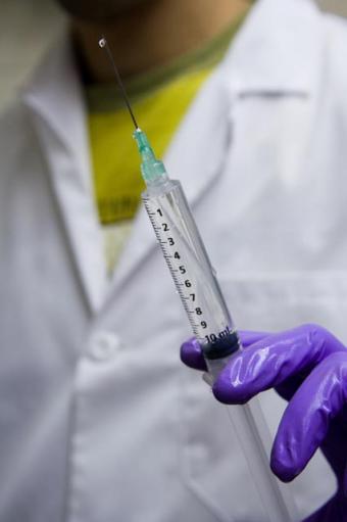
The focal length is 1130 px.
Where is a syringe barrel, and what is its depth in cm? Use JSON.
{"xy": [192, 272], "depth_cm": 46.6}
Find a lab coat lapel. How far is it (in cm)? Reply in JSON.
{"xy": [69, 162], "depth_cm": 71.0}
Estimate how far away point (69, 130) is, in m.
0.726
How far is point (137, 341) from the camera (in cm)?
62.9
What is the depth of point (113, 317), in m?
0.635
